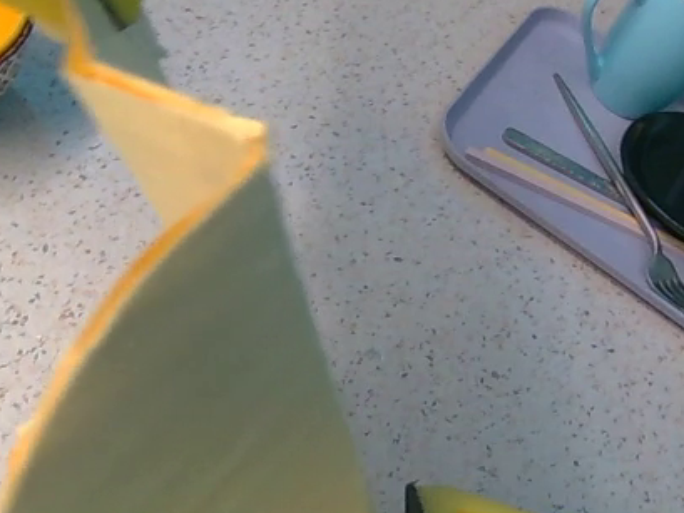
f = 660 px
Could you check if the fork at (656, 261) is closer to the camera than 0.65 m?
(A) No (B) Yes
(B)
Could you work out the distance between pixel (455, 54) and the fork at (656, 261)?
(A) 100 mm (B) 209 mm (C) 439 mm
(B)
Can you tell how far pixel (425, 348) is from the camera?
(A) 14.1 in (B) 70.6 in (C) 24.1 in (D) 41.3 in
(A)
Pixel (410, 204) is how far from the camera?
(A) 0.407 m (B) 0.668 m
(A)
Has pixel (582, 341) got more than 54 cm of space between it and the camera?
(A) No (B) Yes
(A)
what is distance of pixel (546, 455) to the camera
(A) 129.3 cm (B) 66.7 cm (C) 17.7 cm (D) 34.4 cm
(D)
